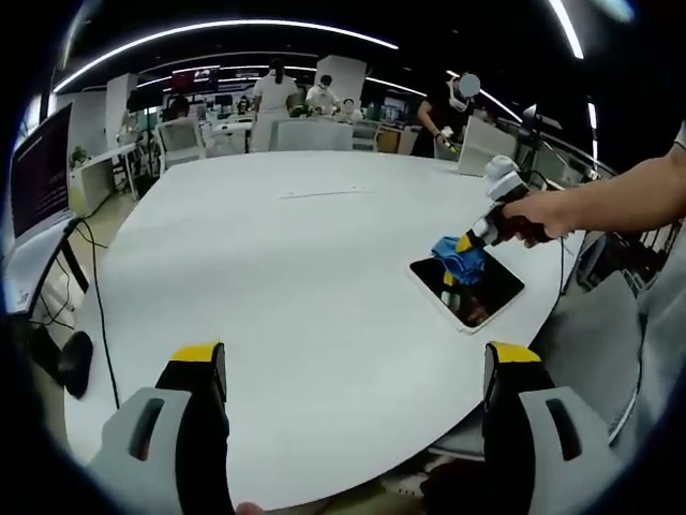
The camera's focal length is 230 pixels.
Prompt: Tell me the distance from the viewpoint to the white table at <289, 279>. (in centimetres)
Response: Depth: 34.9cm.

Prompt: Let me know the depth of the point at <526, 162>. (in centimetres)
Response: That's 182.0cm.

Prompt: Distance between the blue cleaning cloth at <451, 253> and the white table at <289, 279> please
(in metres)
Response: About 0.288m, straight-line.

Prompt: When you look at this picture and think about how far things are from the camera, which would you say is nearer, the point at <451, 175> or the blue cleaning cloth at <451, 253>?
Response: That would be the blue cleaning cloth at <451, 253>.

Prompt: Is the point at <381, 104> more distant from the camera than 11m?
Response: no

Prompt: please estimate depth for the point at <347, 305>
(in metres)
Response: Roughly 0.320m from the viewpoint.

